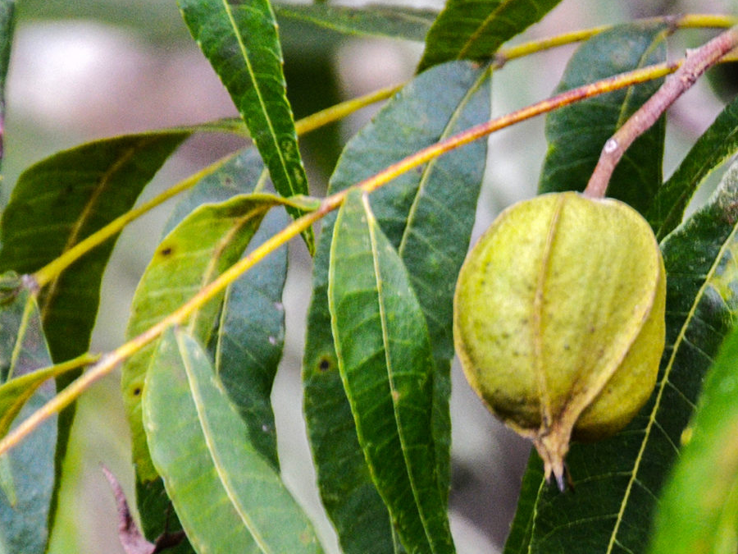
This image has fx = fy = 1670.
- What's the range from the camera to the green nut? No need to be exact. Reply in plain English.
- Around 0.20 m.
- What's the range from the camera to the green leaf at (650, 445)? No need to be exact. Reply in plain English.
- Around 0.21 m.
- What's the range from the camera to point (730, 290)? No need to be exact. Reply in plain English.
- Around 0.21 m.
